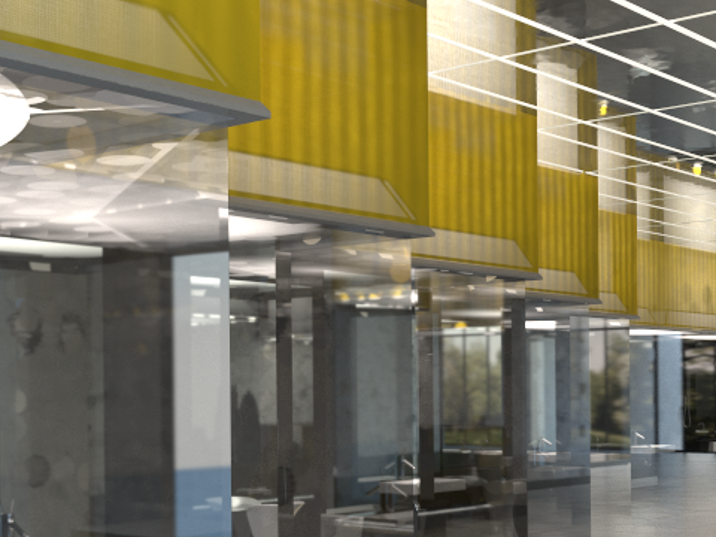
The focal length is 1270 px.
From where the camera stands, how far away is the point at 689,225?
28460 millimetres

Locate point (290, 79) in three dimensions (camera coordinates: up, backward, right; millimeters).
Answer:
(1478, -10302, -558)

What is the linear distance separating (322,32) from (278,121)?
0.99 metres

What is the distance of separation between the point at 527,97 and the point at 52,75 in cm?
1077

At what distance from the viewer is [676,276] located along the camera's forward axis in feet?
105

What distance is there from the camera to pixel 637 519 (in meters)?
25.2

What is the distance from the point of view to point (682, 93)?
15872mm

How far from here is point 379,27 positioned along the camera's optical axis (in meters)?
11.3

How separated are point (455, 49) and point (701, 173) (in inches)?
370

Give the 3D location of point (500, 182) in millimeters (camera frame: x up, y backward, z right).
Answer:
(998, -16010, 1646)

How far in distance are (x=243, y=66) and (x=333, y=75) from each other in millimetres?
4319

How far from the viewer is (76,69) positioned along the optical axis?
5.53 metres

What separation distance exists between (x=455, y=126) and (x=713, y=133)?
15.7 feet

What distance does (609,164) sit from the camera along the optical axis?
20.6 m

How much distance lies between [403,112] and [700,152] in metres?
9.40

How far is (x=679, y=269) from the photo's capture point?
105 ft

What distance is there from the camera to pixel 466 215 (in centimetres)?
1533

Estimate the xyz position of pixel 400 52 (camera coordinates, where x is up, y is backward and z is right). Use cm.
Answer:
(186, -1158, 33)
